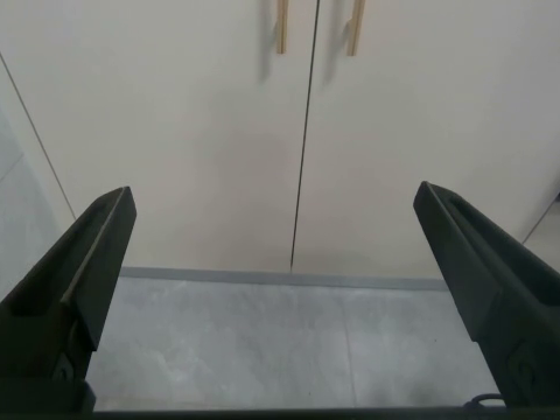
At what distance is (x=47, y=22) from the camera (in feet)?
1.454

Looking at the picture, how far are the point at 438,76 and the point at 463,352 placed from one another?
1.820 ft

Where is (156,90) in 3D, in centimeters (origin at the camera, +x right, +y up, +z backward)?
(-17.0, 16.5, -51.0)

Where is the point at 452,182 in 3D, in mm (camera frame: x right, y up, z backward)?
(276, 44, -637)

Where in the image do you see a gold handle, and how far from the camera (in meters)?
(282, 27), 0.451 meters

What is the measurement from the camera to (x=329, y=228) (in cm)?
71.3

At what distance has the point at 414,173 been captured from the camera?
24.52 inches

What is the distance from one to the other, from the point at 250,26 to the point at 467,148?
0.367m

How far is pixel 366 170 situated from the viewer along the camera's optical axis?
61.8 centimetres

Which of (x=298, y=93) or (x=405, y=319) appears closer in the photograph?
(x=298, y=93)

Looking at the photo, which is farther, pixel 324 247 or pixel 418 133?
pixel 324 247

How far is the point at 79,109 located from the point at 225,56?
23.0cm

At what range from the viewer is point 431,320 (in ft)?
2.689

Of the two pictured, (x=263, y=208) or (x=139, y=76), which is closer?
(x=139, y=76)

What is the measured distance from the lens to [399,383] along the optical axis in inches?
28.71

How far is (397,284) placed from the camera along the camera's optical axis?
0.857 metres

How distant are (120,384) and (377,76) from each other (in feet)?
2.228

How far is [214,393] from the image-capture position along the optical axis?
688 mm
